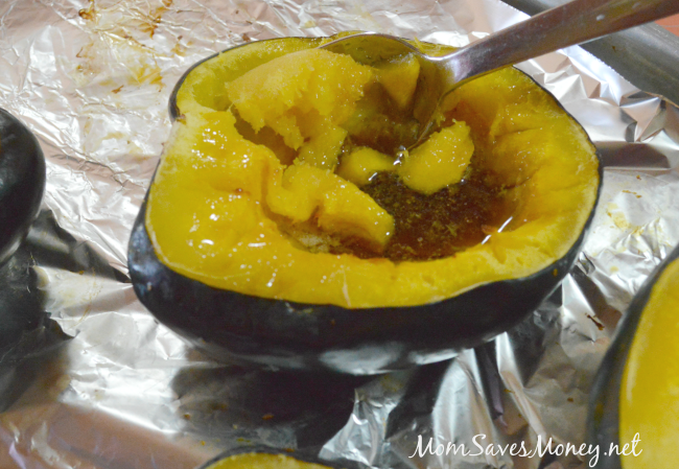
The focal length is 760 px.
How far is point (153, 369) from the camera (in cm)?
24.8
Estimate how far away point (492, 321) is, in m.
0.212
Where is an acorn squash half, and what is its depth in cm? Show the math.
Location: (317, 192)
Edge pixels: (137, 221), (596, 196)
Apparent size = sqrt((596 - 137)**2 + (221 - 196)**2) = 460 px
Real size ~ 13.5 cm
Depth = focal length * real size / apparent size = 760 * 13.5 / 460 = 22.3 cm
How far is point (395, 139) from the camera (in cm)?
27.5
